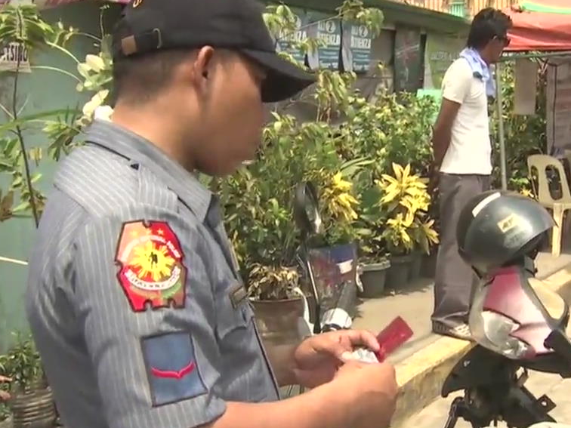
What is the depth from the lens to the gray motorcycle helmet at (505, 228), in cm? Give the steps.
Edge pixels: (457, 225), (554, 225)
Physical size parallel to the image plane ≈ 26.7 cm
Size in pixels = 554 - 457 = 97 px
Focal length ≈ 890 px
Depth = focal length × physical size / size in pixels = 890 × 26.7 / 97 = 245.0 cm
